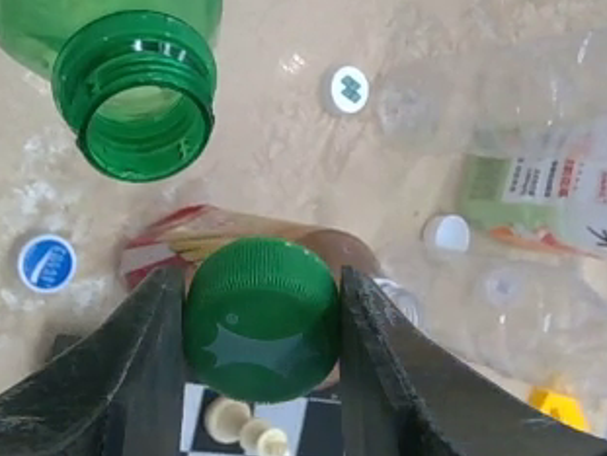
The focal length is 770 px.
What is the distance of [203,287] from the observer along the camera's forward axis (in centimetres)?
13.0

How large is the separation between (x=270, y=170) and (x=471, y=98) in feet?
0.402

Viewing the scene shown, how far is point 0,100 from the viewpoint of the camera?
1.204 feet

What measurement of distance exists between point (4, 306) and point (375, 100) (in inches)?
10.24

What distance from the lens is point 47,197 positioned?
15.11 inches

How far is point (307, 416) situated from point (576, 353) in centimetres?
16.1

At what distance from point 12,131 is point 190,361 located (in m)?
0.277

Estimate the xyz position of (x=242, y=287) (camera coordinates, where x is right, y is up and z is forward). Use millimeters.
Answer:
(-10, -10, 128)

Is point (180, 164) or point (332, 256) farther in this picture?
point (332, 256)

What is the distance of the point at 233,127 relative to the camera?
44.0 centimetres

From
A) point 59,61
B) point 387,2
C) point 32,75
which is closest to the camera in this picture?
point 59,61

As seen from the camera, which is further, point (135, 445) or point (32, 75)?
point (32, 75)

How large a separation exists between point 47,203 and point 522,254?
33.5cm

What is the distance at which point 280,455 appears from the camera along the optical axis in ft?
1.253

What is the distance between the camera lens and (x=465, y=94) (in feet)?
1.411

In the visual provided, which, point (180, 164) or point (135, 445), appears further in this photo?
point (180, 164)

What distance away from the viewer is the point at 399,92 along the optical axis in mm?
491

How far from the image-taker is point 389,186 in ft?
1.669

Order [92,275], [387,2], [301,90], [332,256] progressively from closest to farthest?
[332,256]
[92,275]
[301,90]
[387,2]

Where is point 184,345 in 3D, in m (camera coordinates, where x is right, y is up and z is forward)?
(-0.021, -0.020, 0.133)

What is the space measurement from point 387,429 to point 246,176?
1.213ft

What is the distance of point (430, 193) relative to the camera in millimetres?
530

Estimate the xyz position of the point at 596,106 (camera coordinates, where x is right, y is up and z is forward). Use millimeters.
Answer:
(141, 59, 372)
